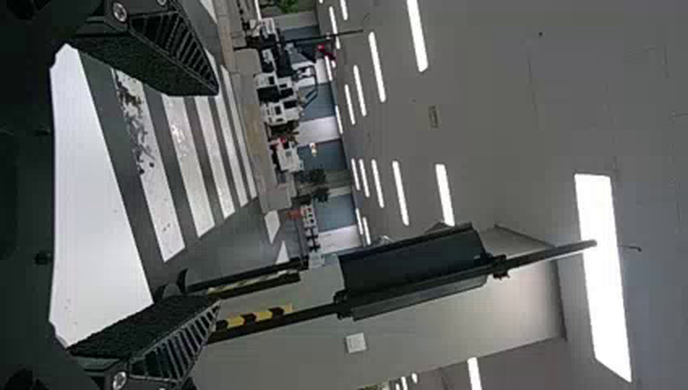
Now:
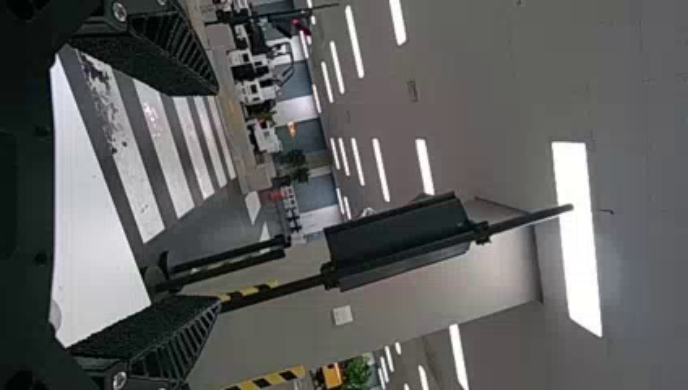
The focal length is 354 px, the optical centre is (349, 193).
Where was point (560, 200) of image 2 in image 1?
[583, 234]
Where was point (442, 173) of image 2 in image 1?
[461, 199]
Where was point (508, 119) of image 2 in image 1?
[529, 148]
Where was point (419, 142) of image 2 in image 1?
[439, 167]
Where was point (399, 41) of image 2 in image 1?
[421, 67]
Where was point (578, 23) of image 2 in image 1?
[601, 56]
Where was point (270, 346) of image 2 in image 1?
[281, 371]
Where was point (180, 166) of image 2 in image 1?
[203, 186]
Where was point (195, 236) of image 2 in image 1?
[214, 255]
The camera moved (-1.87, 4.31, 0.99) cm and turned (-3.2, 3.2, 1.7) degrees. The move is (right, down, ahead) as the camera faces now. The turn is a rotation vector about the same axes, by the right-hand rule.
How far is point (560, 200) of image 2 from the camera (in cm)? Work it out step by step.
In image 1: (583, 234)
Lens distortion: small
Corrected for the turn = (583, 234) rotated by (3.2, -3.2, -1.7) degrees = (555, 207)
Parallax in y = 207 - 200 = 7 px, too small to triangulate
Estimated depth ≈ 222.9 cm
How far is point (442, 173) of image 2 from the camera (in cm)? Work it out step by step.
In image 1: (461, 199)
Lens distortion: small
Corrected for the turn = (461, 199) rotated by (3.2, -3.2, -1.7) degrees = (440, 176)
Parallax in y = 176 - 173 = 3 px, too small to triangulate
Estimated depth ≈ 404.9 cm
